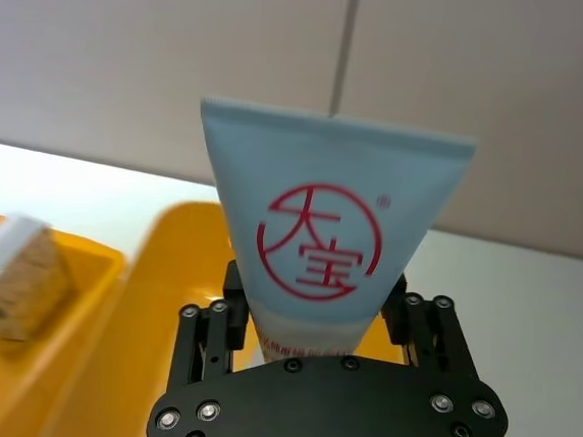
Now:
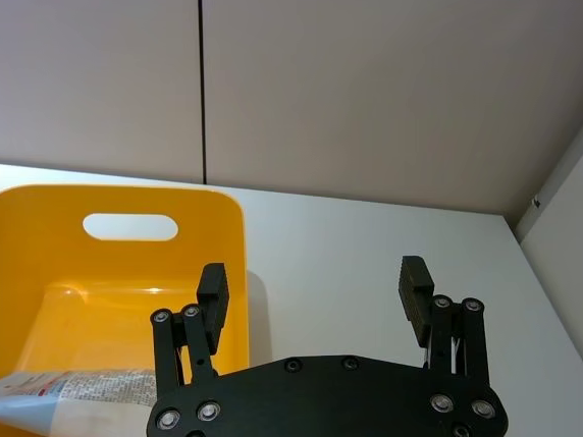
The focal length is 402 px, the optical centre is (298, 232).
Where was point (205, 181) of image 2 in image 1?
hidden
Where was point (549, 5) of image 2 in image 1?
out of view
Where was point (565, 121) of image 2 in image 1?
out of view
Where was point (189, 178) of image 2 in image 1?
hidden
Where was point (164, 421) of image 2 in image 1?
on the gripper
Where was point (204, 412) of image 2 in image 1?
on the gripper
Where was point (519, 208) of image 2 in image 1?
out of view
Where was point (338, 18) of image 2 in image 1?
[481, 64]
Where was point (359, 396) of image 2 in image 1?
on the gripper
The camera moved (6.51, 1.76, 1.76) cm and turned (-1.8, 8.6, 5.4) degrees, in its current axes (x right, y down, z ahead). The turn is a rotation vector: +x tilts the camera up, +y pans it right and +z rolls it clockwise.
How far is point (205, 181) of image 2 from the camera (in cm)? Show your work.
In image 1: hidden, so can't triangulate
Estimated depth ≈ 56.0 cm
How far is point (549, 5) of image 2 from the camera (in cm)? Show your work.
In image 1: out of view, so can't triangulate
Estimated depth ≈ 36.9 cm
